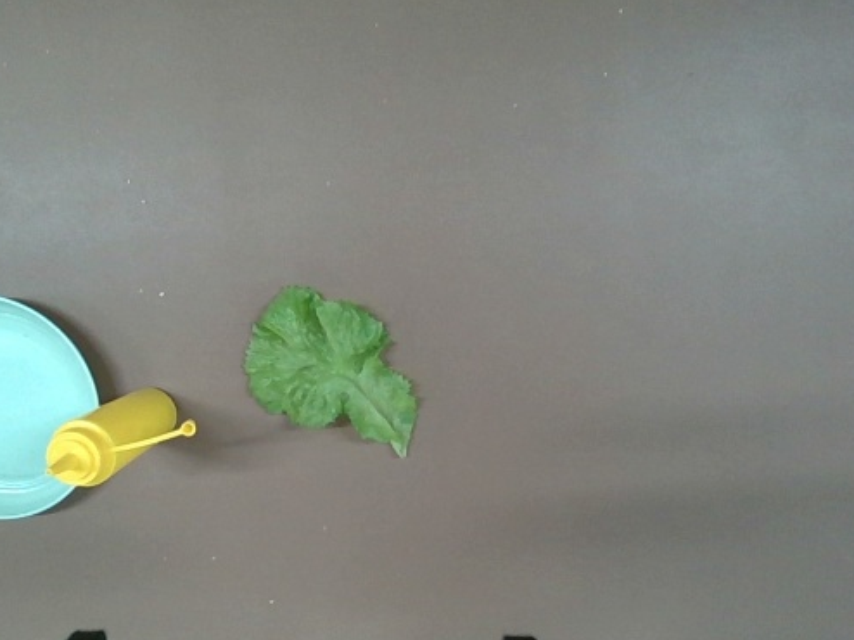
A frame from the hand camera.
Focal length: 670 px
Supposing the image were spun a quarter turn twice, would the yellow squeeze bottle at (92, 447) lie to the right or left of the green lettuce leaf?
right
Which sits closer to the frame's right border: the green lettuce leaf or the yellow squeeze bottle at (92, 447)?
the green lettuce leaf
